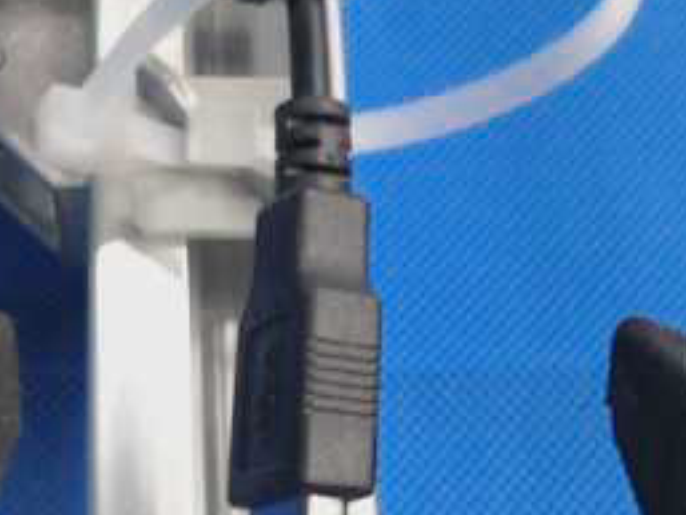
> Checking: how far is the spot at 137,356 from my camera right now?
181 mm
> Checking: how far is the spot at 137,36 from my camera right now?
167 mm
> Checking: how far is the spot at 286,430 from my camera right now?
145 mm
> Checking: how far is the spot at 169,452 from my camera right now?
176 mm
